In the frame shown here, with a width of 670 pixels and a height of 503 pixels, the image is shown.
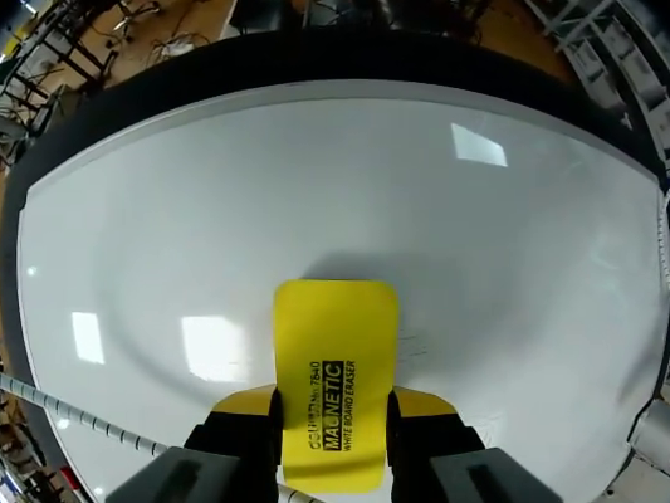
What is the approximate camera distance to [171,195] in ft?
0.438

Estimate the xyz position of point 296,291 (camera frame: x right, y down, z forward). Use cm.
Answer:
(-1.4, 1.4, 9.4)

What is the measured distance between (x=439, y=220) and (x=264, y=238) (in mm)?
92

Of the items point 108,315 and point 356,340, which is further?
point 108,315

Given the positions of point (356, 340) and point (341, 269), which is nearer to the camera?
point (356, 340)

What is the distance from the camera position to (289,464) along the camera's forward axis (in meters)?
0.085

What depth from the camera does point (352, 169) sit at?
0.135 metres

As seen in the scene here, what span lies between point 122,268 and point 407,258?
0.174 meters

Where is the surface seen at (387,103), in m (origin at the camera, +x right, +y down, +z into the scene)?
(0.031, -0.088, 0.138)

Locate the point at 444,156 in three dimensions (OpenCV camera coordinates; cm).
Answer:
(6.2, -5.6, 13.7)

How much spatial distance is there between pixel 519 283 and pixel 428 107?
0.121m

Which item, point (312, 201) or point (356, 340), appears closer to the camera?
point (356, 340)

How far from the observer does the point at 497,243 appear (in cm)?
13.4

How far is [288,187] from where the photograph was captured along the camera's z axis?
5.28 inches

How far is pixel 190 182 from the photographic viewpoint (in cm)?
13.4

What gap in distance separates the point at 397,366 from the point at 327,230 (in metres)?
0.081

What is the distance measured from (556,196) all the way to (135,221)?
0.283m

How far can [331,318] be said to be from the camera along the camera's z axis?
0.093m

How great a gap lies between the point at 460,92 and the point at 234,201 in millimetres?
159

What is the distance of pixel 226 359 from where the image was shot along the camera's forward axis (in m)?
0.128

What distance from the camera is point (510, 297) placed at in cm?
13.2
